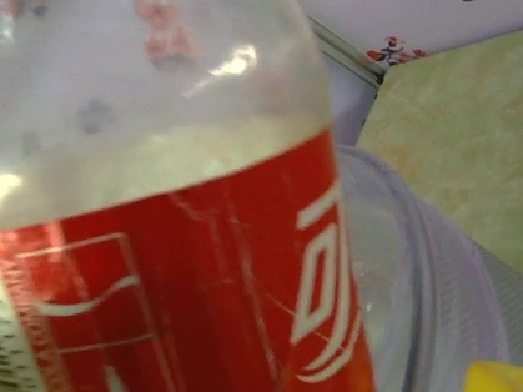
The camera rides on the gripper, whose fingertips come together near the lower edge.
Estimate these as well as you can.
Is the Coca-Cola bottle less than 10 cm away from the gripper tips or not? True or false?

true

